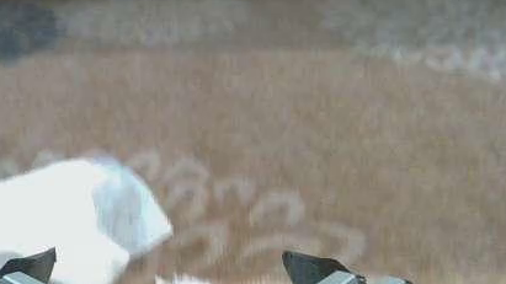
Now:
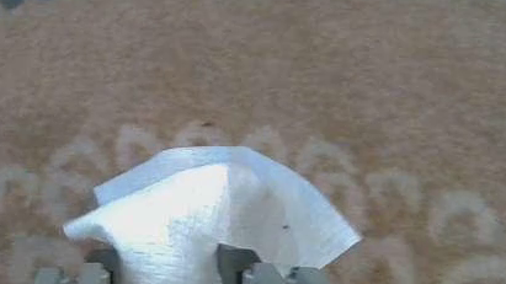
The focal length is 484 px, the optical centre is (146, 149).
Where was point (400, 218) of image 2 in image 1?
[231, 210]
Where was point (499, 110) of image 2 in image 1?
[342, 135]
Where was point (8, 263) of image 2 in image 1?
out of view
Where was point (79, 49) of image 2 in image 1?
[24, 100]
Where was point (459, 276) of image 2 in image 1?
[260, 245]
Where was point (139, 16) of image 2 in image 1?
[79, 75]
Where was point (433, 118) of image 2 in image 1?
[286, 142]
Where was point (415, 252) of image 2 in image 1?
[232, 231]
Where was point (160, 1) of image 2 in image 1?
[99, 63]
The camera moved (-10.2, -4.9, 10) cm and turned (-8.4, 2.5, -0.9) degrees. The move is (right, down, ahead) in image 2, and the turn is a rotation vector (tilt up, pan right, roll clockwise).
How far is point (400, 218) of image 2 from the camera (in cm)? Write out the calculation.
Match in image 1: (231, 210)
Lens distortion: small
With the camera's turn undone = (231, 210) rotated by (8.4, -2.5, 0.9) degrees = (208, 140)
Shift in x = 208 − 400 = -192 px
Pixels from centre = 208 − 146 = 62 px
Depth = (focal length × move right − pixels from centre × move ahead) ÷ shift = (484 × (-10.2) − 62 × 10) ÷ (-192) = (-4936.8 − 620) ÷ (-192) = -5556.8 ÷ (-192) = 28.9 cm
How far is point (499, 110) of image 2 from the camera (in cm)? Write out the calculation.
Match in image 1: (342, 135)
Lens distortion: small
With the camera's turn undone = (342, 135) rotated by (8.4, -2.5, 0.9) degrees = (321, 67)
Shift in x = 321 − 499 = -178 px
Pixels from centre = 321 − 146 = 175 px
Depth = (focal length × move right − pixels from centre × move ahead) ÷ shift = (484 × (-10.2) − 175 × 10) ÷ (-178) = (-4936.8 − 1750) ÷ (-178) = -6686.8 ÷ (-178) = 37.6 cm
